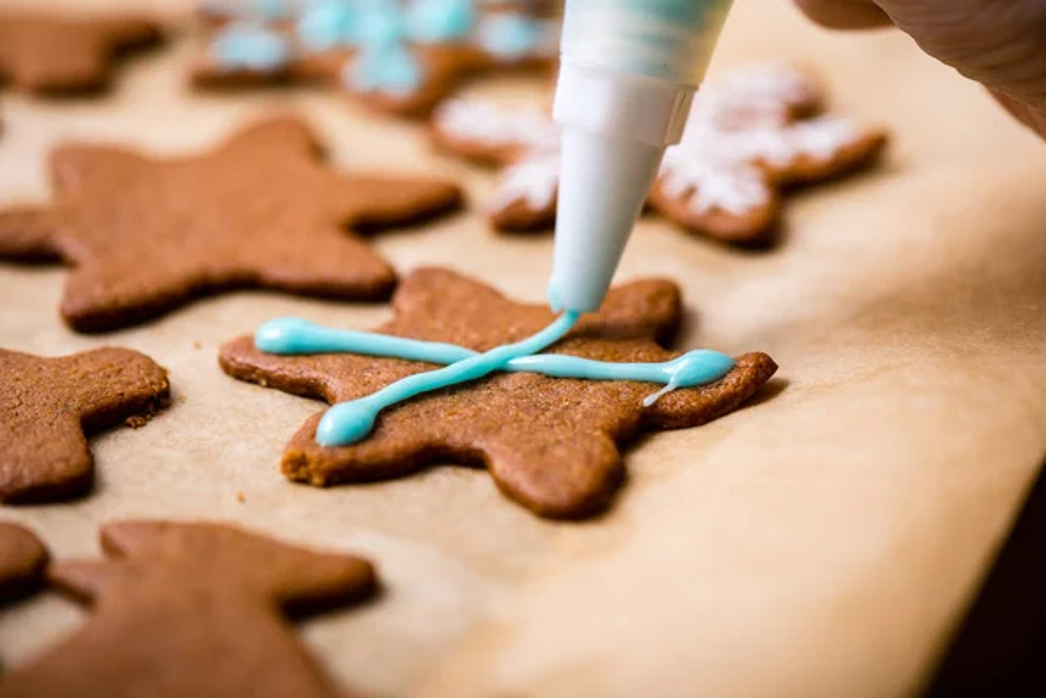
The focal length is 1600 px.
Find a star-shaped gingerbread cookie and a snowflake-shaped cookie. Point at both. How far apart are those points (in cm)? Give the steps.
Star-shaped gingerbread cookie: at (502, 405), depth ≈ 20.8 cm
Snowflake-shaped cookie: at (698, 170), depth ≈ 26.3 cm
Difference across the image ≈ 4.8 cm
Depth difference = 26.3 - 20.8 = 5.5 cm
Straight-line distance = √(difference across the image² + depth difference²) = √(4.8² + 5.5²) = 7.3 cm
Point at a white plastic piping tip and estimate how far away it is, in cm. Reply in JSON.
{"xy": [597, 212], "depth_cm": 21.1}
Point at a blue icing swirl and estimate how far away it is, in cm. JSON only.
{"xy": [468, 369], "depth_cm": 21.2}
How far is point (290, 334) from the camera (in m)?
0.218
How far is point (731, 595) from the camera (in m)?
0.177
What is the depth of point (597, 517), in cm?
19.3
